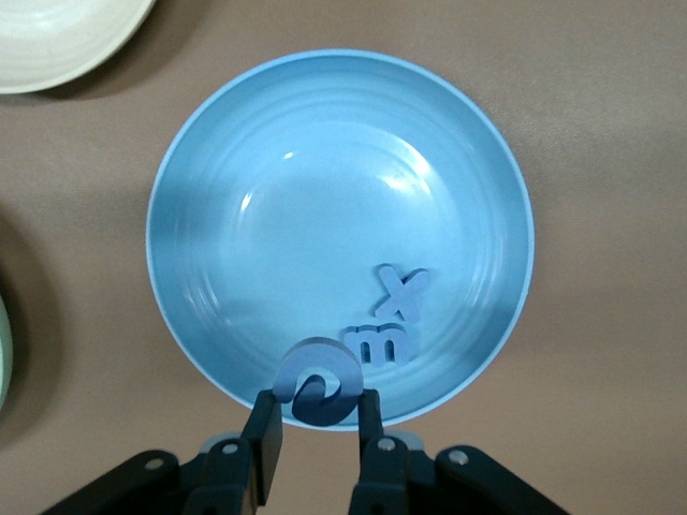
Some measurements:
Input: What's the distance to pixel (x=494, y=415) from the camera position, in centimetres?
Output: roughly 25.7 centimetres
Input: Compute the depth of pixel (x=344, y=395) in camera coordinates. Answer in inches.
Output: roughly 5.7 inches
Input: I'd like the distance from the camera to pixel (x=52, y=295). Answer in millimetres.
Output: roughly 252 millimetres
